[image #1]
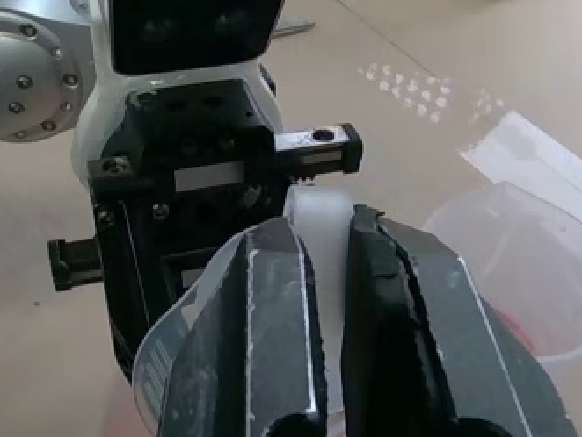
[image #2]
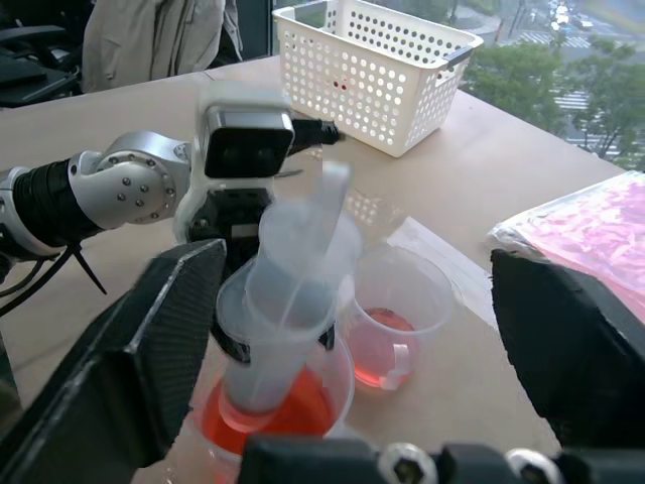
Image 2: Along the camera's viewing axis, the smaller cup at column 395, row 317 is 0.338 m out.
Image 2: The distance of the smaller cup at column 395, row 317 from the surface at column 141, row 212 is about 0.217 m.
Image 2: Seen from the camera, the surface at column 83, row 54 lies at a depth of 0.874 m.
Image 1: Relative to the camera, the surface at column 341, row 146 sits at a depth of 0.197 m.
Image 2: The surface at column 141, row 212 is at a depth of 0.281 m.
